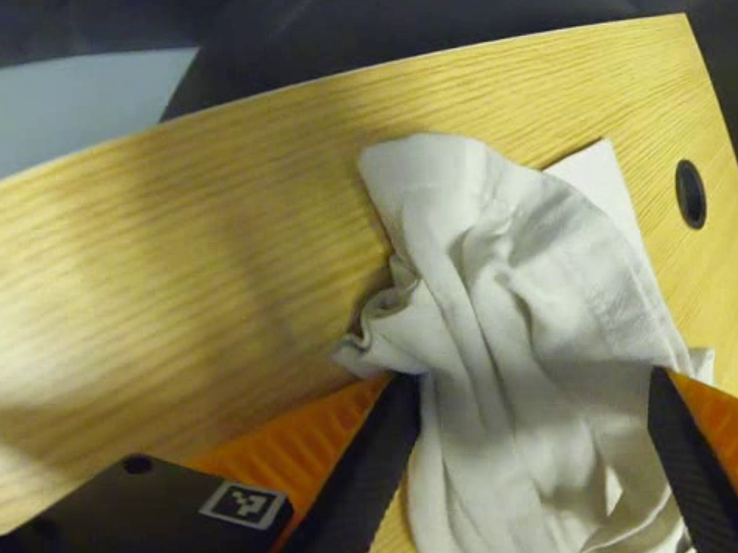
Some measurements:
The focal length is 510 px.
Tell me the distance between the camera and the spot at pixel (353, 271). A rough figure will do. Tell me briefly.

Estimated at 6 inches.

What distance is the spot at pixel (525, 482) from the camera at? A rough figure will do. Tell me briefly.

6 inches.

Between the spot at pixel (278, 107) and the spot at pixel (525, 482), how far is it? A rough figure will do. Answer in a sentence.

They're about 6 inches apart.

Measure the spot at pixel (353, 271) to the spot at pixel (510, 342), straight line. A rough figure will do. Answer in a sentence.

They're about 2 inches apart.

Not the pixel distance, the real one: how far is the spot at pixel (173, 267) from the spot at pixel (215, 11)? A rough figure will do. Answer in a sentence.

It's about 21 inches.

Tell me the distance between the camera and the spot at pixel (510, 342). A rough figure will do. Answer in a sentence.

I'd say 6 inches.

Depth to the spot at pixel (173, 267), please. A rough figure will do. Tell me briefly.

5 inches or so.

